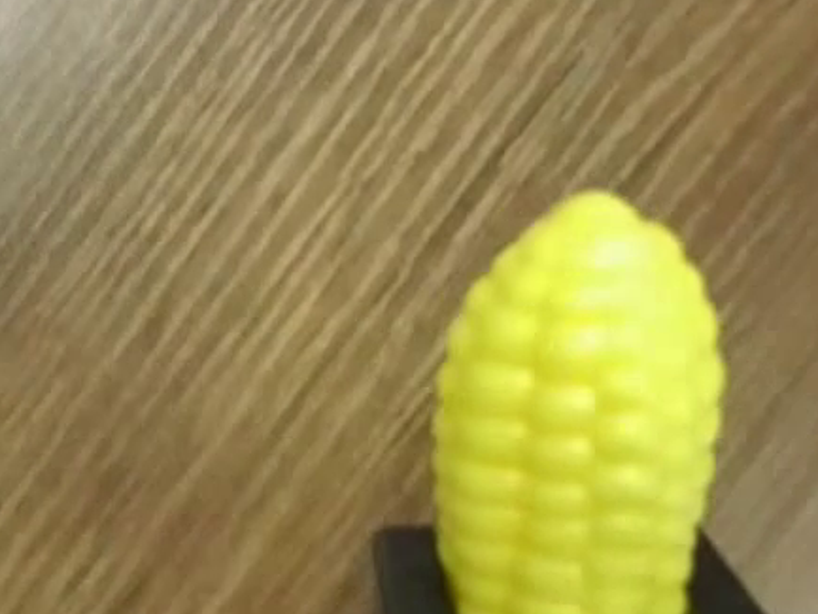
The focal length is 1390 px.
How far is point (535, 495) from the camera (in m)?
0.15
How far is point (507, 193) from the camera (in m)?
0.22
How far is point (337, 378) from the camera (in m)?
0.22
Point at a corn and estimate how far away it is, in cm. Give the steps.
Pixel: (579, 371)
Endpoints: (439, 537), (691, 566)
Size in pixels = sqrt((691 - 439)^2 + (566 - 537)^2) = 254 px
Actual size ≈ 2.7 cm
Distance = focal length * actual size / size in pixels = 1390 * 2.7 / 254 = 14.8 cm
